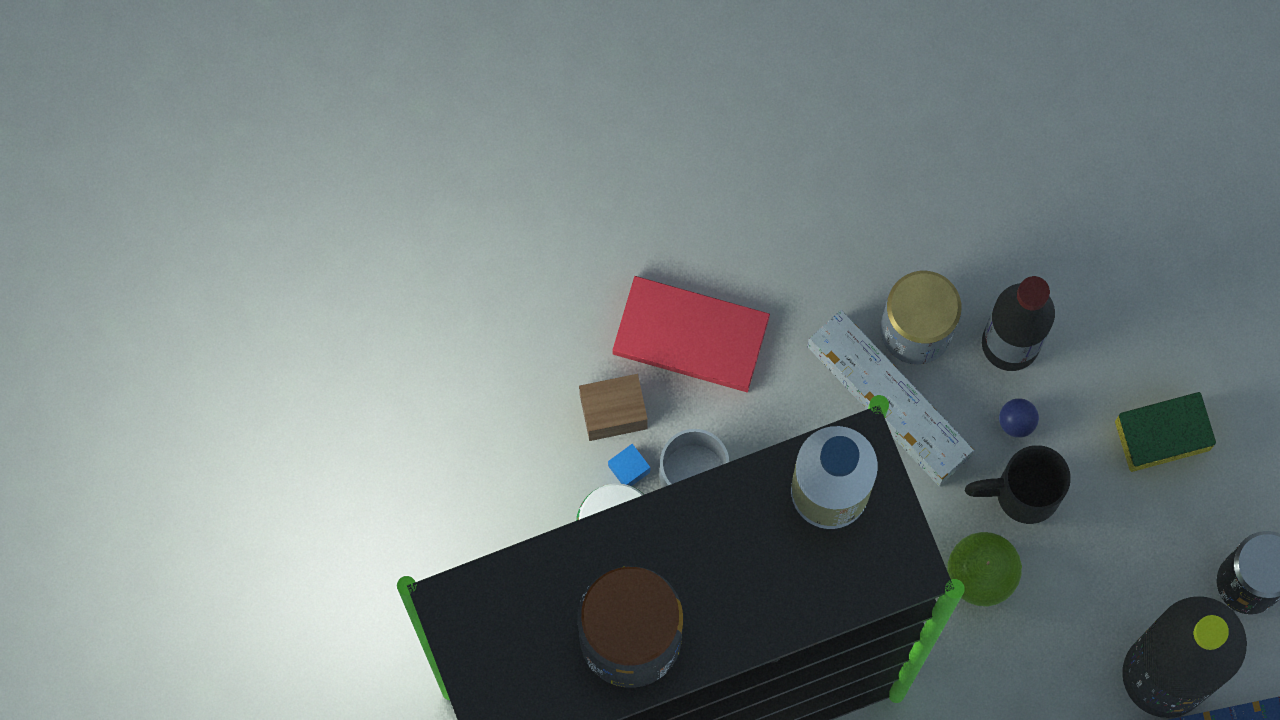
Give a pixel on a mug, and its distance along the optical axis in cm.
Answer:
[1028,484], 381.3 cm

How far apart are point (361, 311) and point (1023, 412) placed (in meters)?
0.679

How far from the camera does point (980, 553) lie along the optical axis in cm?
373.5

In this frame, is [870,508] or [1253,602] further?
[1253,602]

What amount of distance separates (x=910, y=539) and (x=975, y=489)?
0.679 metres

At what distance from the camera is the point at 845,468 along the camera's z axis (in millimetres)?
2931

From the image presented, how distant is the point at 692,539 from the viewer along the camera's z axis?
3.080m

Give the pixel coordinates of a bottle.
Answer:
(1184,657)

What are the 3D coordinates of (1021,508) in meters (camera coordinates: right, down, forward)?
(0.377, 0.147, 3.741)

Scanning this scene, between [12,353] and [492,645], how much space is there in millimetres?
969

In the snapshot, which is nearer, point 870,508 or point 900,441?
point 870,508

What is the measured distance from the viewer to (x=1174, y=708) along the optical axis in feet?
12.112

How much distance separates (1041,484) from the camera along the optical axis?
381.3cm

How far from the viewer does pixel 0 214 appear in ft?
12.715

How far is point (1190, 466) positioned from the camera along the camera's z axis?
382.1 cm

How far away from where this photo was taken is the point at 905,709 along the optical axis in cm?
377.0

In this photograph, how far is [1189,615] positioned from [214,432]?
1005 mm

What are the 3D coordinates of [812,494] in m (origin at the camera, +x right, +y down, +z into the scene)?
(0.136, 0.106, 2.973)

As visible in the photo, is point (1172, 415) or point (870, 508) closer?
point (870, 508)
